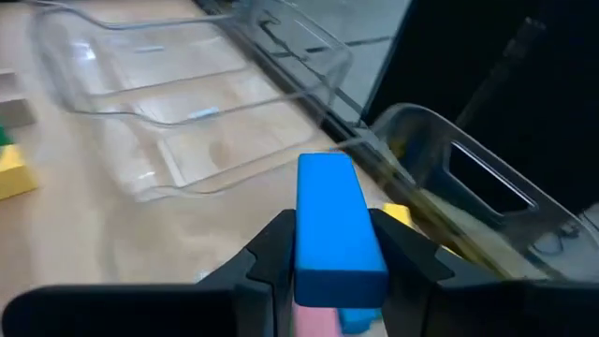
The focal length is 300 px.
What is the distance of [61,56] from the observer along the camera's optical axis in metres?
0.390

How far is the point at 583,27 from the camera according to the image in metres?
0.809

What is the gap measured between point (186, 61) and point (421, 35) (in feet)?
3.763

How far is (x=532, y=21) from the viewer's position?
911 millimetres

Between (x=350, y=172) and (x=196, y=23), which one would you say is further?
(x=196, y=23)

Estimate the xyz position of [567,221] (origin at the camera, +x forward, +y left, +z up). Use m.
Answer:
(0.209, -0.184, -0.036)

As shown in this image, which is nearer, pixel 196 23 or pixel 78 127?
pixel 78 127

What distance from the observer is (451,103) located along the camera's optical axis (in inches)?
47.51

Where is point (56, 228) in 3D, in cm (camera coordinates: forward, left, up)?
(24.0, 19.6, -4.8)

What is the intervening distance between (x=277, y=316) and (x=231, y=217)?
0.218m

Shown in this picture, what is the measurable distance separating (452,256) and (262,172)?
0.855 feet

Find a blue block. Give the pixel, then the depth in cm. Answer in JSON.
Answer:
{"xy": [332, 229], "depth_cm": 9.1}

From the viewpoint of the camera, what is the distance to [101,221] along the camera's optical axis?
0.824 ft

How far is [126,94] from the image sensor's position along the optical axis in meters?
0.364

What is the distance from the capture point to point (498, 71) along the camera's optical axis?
40.33 inches

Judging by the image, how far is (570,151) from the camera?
36.22 inches

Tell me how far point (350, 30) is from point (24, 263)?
9.258 feet
